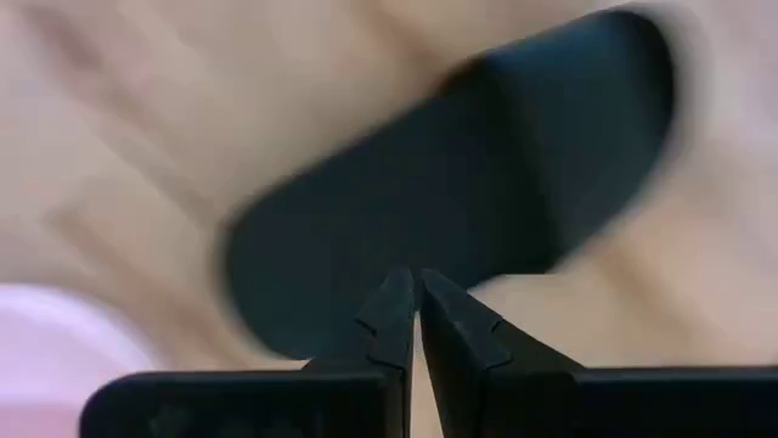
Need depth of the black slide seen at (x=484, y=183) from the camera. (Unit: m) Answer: 0.170 meters
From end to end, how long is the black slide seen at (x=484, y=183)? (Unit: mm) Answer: 231 millimeters
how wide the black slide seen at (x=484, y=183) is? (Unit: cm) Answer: 8.5 centimeters
